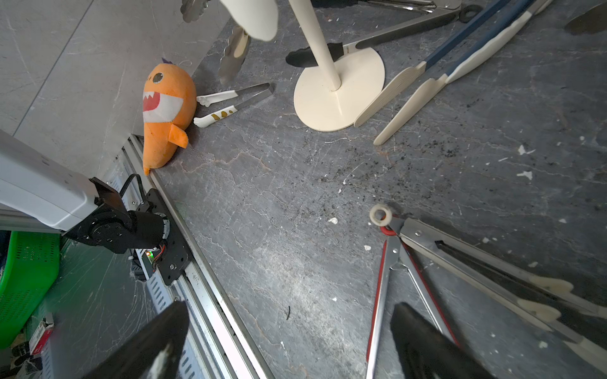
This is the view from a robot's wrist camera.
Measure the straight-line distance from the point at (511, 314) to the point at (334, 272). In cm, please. 16.6 centimetres
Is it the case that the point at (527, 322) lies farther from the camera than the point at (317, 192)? no
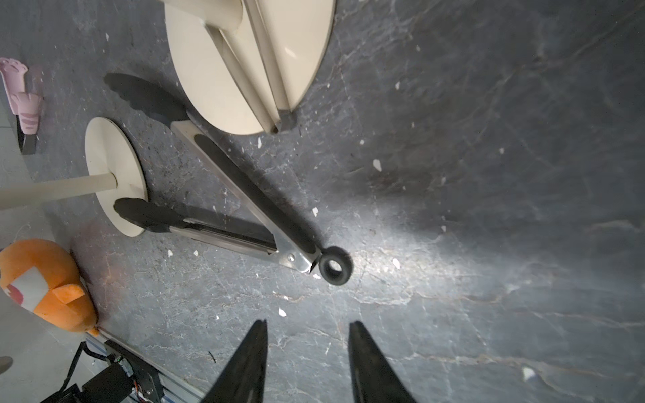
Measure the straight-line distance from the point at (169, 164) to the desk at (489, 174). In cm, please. 25.5 centimetres
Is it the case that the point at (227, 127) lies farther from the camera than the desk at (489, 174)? yes
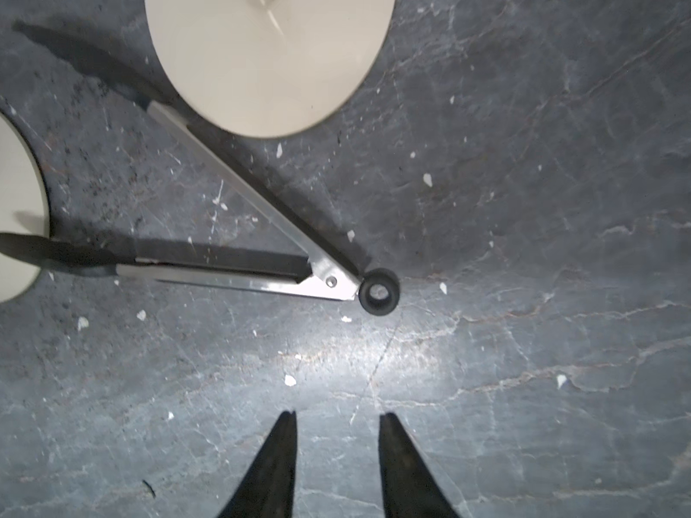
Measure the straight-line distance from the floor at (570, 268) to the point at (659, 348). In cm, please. 5.9 centimetres
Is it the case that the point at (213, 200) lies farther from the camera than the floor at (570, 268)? yes
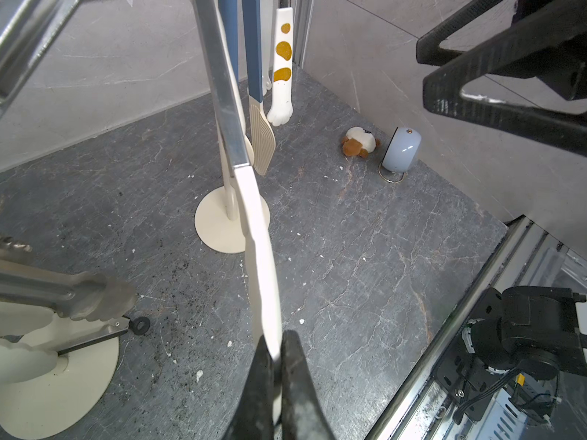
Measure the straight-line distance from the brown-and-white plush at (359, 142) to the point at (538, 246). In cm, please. 40.9 centimetres
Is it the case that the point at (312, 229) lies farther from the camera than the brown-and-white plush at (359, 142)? no
